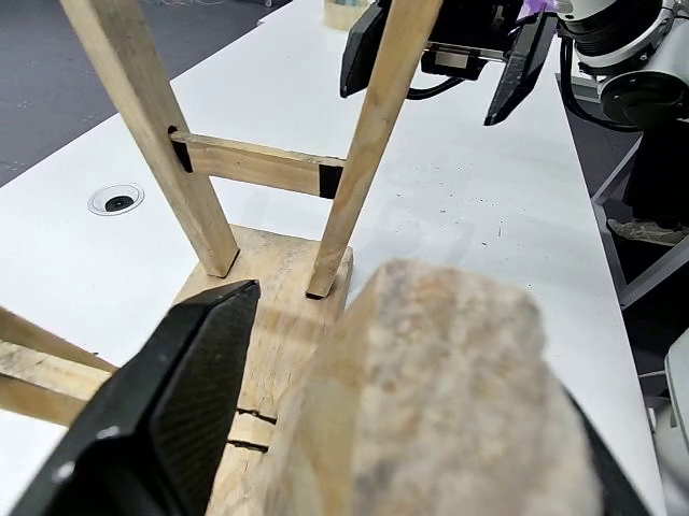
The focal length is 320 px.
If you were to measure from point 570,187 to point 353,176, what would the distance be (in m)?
0.440

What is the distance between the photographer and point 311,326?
0.918 ft

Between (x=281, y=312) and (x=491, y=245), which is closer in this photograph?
(x=281, y=312)

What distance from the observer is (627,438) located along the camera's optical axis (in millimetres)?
258

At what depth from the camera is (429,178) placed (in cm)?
46.1

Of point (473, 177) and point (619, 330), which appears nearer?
point (619, 330)

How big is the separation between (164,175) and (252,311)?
0.553ft

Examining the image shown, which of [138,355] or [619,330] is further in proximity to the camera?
[619,330]

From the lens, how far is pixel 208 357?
2.71 inches

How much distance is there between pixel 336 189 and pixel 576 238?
356mm

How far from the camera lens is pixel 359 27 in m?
0.199

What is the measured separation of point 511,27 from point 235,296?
24.6 cm

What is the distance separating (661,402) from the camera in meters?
0.273

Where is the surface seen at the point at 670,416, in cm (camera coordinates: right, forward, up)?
(26.3, 26.0, -11.5)

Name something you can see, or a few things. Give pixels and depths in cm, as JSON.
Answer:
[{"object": "crossbar", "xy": [257, 165], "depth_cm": 20.5}]

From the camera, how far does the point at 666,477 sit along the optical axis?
0.242 metres

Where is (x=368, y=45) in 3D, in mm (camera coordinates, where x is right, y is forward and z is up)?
(14, 200, 141)

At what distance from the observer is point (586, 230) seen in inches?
16.41
